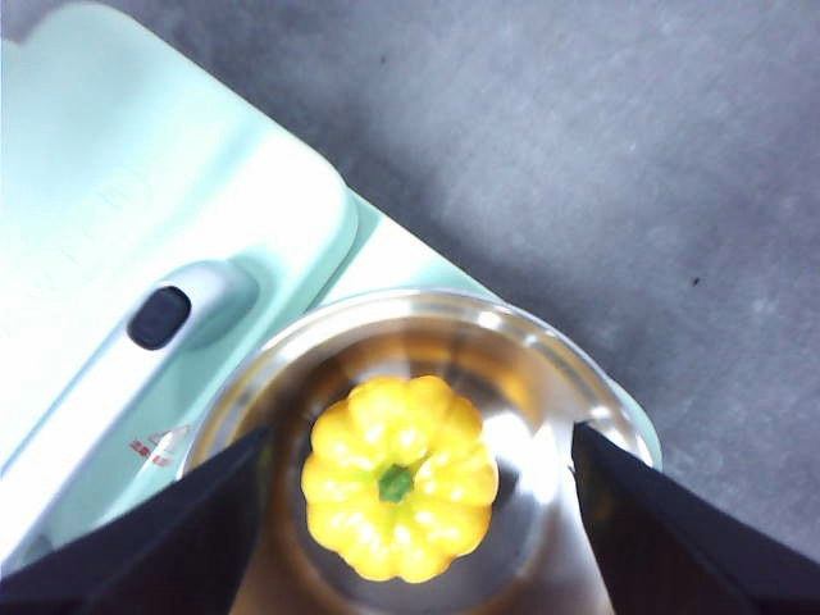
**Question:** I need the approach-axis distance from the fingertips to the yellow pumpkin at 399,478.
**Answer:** roughly 7.1cm

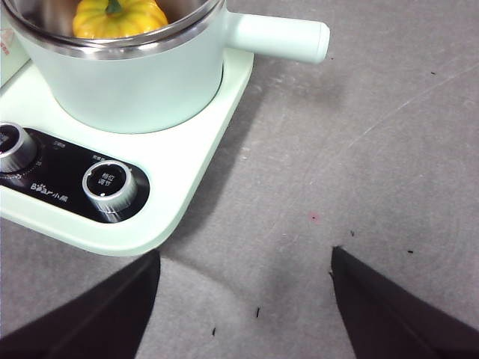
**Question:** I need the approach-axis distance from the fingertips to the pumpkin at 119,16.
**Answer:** roughly 19.7cm

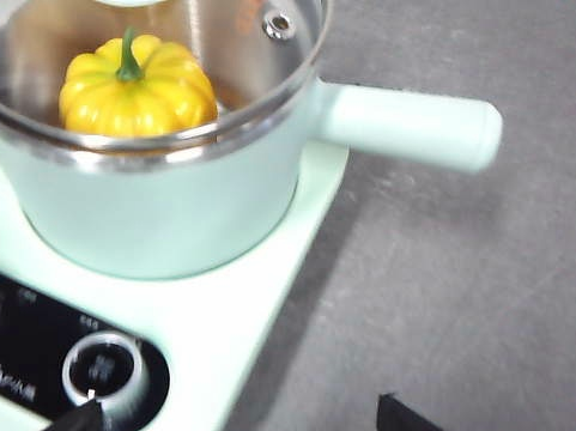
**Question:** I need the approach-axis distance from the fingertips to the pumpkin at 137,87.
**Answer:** roughly 17.5cm

